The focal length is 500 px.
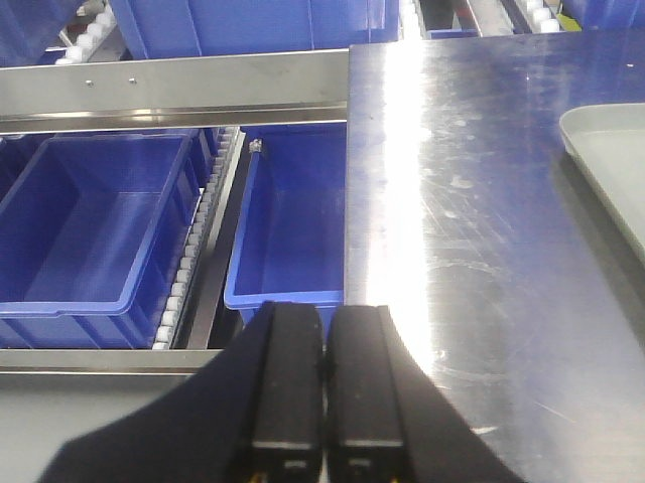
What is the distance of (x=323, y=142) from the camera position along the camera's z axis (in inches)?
41.44

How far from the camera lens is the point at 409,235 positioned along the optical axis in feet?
0.939

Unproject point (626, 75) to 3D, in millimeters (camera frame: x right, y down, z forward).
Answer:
(273, -122, 436)

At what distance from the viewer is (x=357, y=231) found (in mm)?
292

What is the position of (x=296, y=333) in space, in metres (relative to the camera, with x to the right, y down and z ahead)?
(-0.003, 0.026, 0.111)

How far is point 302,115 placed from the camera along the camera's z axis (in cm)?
62.6

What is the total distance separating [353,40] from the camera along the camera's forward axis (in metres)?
0.572

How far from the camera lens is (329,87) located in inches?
23.43

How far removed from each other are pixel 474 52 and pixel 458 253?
0.303m

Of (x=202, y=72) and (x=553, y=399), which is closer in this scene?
(x=553, y=399)

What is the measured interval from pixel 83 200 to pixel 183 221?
0.274 m

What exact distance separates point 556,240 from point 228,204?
92.8 cm

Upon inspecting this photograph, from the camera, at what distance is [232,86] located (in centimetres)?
59.9

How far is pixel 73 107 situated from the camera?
0.634 m

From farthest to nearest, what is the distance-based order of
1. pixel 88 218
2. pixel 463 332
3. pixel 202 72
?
pixel 88 218 → pixel 202 72 → pixel 463 332

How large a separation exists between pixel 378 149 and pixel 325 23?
255 millimetres

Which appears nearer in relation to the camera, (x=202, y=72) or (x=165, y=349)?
(x=202, y=72)

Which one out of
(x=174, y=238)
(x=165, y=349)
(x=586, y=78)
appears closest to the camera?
(x=586, y=78)

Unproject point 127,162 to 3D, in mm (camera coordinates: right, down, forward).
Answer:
(-408, -119, 1113)

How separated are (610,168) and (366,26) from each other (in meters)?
0.328

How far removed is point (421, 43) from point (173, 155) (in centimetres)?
71.2

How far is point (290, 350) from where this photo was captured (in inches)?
4.07
